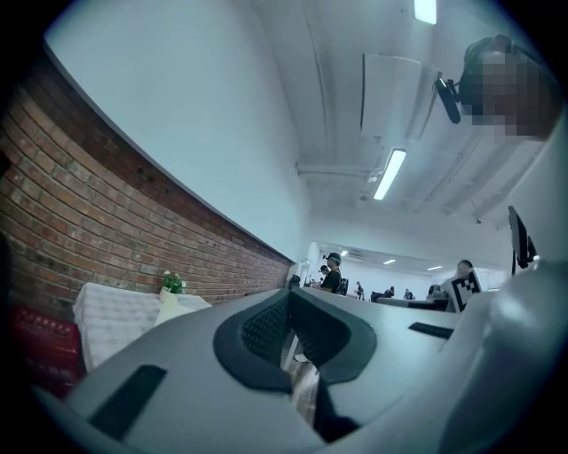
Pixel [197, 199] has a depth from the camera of 0.835 metres.
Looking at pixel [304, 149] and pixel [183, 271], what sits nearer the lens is pixel [183, 271].
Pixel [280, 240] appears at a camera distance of 2.032 metres.
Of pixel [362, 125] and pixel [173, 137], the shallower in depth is pixel [173, 137].
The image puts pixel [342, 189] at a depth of 2.851 metres.
